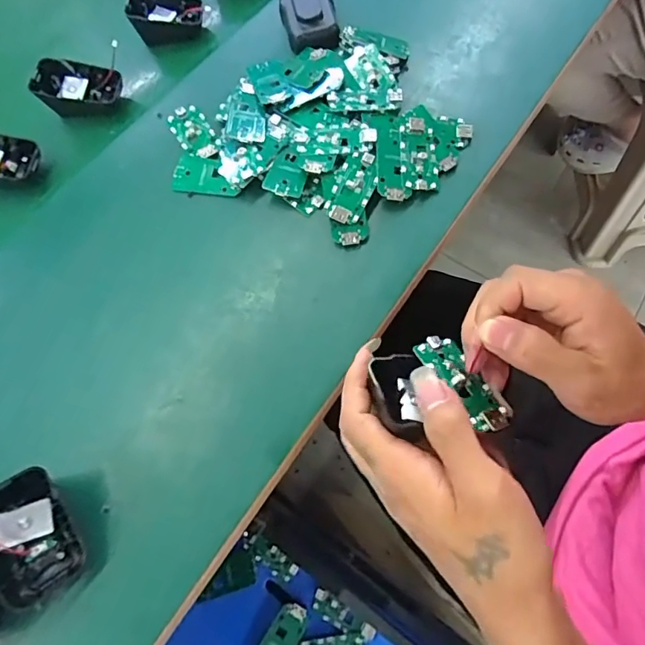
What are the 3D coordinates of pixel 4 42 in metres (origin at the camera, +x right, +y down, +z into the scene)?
(-0.432, -0.390, 0.700)

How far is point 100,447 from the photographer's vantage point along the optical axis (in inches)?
14.68

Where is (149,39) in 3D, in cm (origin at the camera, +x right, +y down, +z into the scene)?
(-17.4, -29.1, 49.6)

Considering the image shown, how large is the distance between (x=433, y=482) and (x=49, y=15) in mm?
825

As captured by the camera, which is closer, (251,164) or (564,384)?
(564,384)

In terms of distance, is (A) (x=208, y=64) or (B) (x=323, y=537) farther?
(B) (x=323, y=537)

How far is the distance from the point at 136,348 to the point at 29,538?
0.418 ft

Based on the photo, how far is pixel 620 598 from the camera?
38.6 centimetres

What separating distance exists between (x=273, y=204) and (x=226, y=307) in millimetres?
93

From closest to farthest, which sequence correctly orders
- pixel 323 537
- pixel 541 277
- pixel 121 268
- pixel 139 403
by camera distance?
1. pixel 541 277
2. pixel 139 403
3. pixel 121 268
4. pixel 323 537

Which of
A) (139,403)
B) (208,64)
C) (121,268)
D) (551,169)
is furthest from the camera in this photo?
(551,169)

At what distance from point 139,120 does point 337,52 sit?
0.199 m

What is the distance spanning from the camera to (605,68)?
732 millimetres

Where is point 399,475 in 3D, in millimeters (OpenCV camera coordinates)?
(39, 72, 247)

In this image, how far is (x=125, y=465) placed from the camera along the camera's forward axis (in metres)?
0.366

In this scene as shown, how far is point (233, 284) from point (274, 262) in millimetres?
37

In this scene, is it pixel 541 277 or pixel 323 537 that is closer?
pixel 541 277

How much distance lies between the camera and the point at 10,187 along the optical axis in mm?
468

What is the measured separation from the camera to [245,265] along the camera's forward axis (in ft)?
1.312

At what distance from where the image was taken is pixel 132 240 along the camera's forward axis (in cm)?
43.6

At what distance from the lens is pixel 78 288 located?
43.9 centimetres

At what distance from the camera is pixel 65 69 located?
0.471m

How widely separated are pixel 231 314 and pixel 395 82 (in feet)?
0.833
